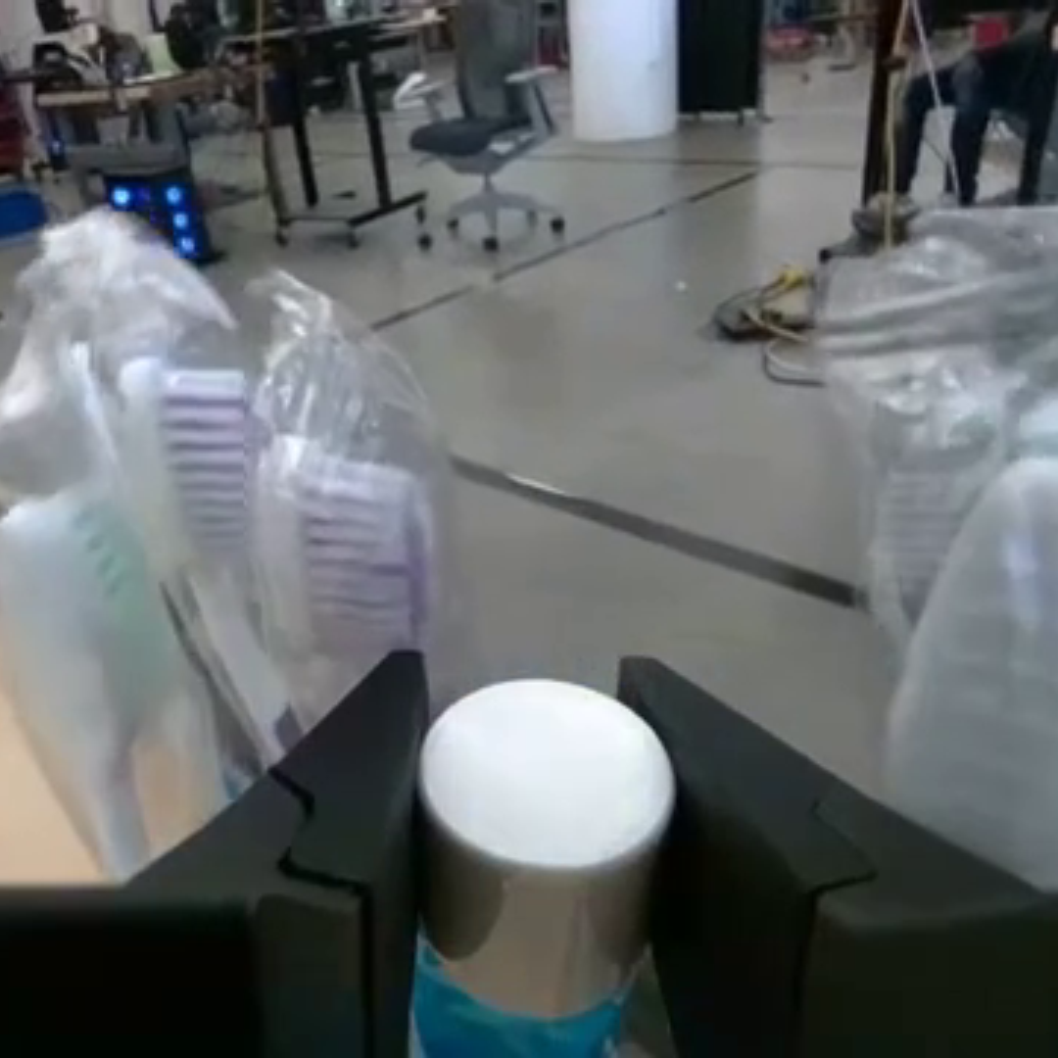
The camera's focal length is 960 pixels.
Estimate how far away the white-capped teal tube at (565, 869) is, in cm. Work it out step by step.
True span ~ 1.9 cm
Opposite edges: (427, 866), (651, 872)
Apparent span = sqrt((651 - 427)**2 + (872 - 866)**2) = 224 px
Depth = focal length * true span / apparent span = 960 * 1.9 / 224 = 8.1 cm
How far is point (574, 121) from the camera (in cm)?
582.6
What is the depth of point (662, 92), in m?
5.638
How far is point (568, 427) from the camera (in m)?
2.602
